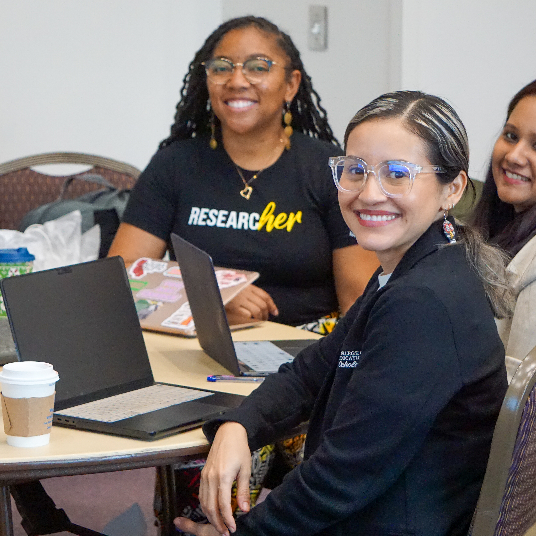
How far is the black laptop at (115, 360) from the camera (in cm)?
335.8
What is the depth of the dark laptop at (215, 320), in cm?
353.5
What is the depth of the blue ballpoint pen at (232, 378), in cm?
346.2
